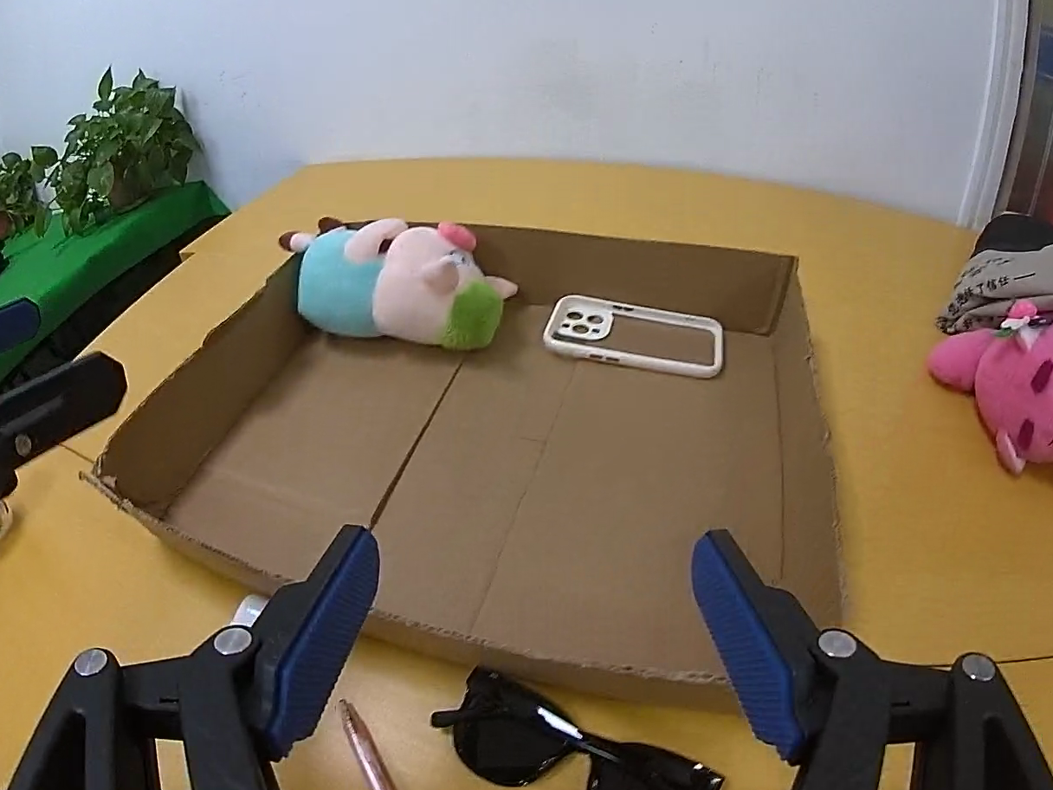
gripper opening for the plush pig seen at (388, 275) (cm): 9.4
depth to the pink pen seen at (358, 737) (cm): 21.9
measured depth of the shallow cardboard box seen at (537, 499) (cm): 33.2
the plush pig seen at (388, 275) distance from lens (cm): 40.0
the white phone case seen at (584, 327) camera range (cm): 46.0
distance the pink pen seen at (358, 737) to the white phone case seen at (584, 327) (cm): 36.0
